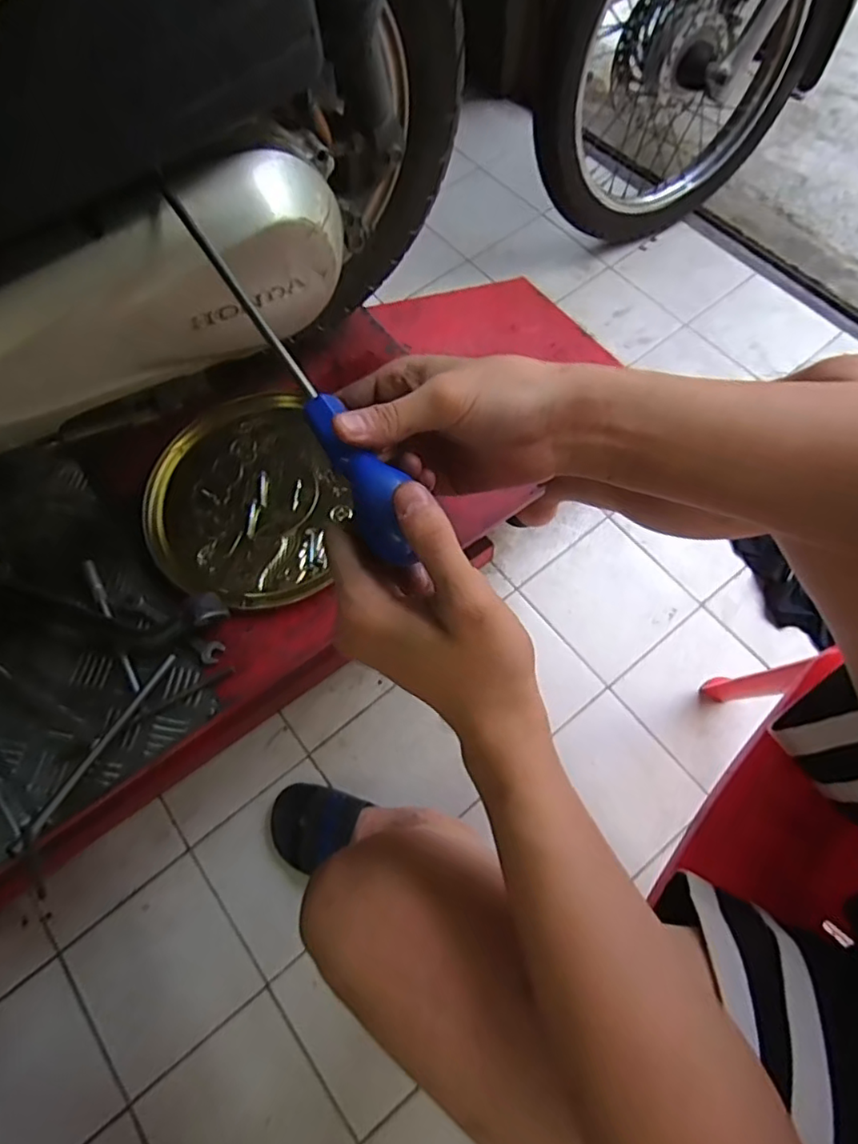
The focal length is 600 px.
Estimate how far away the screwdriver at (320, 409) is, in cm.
30.9
